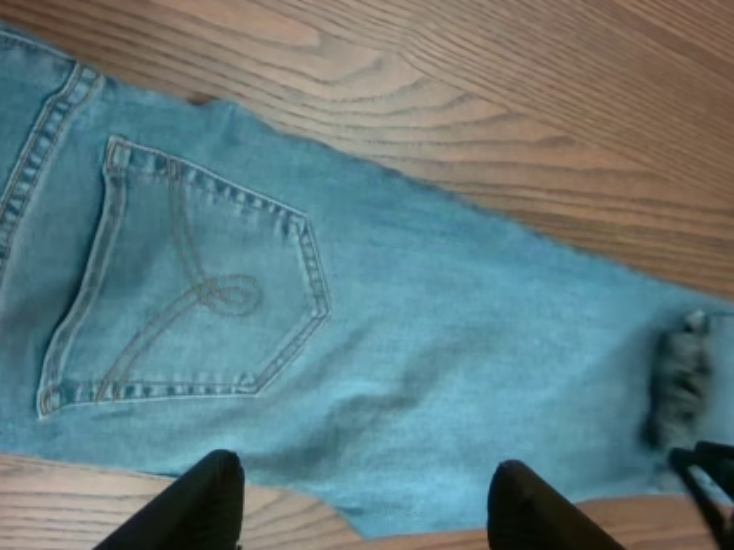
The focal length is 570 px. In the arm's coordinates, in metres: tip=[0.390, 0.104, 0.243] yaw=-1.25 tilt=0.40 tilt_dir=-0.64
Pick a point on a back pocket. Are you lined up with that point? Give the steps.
Back pocket: at (200, 307)
Going straight down, the gripper lands at: (228, 248)
Error right in the image ≈ -0.017 m
Error up in the image ≈ -0.032 m
Image right, in the arm's axes = (cos(yaw), sin(yaw)) = (cos(-1.25), sin(-1.25)) = (0.315, -0.949)
Image up, in the arm's axes = (-sin(yaw), cos(yaw)) = (0.949, 0.315)
Move = error right × image right + error up × image up = -0.017 × (0.315, -0.949) + (-0.032) × (0.949, 0.315) = (-0.036, 0.006) m
Goal = tip + move = (0.390, 0.104) + (-0.036, 0.006) = (0.354, 0.110) m
Length of the move = √((-0.036)² + 0.006²) = 0.036 m
Lined up (within 0.02 m)? 0.036 ≥ 0.02, so no
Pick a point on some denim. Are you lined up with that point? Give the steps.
Denim: at (134, 287)
Going straight down, the gripper lands at: (228, 248)
Error right in the image ≈ -0.050 m
Error up in the image ≈ -0.017 m
Image right, in the arm's axes = (cos(yaw), sin(yaw)) = (cos(-1.25), sin(-1.25)) = (0.315, -0.949)
Image up, in the arm's axes = (-sin(yaw), cos(yaw)) = (0.949, 0.315)
Move = error right × image right + error up × image up = -0.050 × (0.315, -0.949) + (-0.017) × (0.949, 0.315) = (-0.032, 0.042) m
Goal = tip + move = (0.390, 0.104) + (-0.032, 0.042) = (0.358, 0.146) m
Length of the move = √((-0.032)² + 0.042²) = 0.053 m
Lined up (within 0.02 m)? 0.053 ≥ 0.02, so no
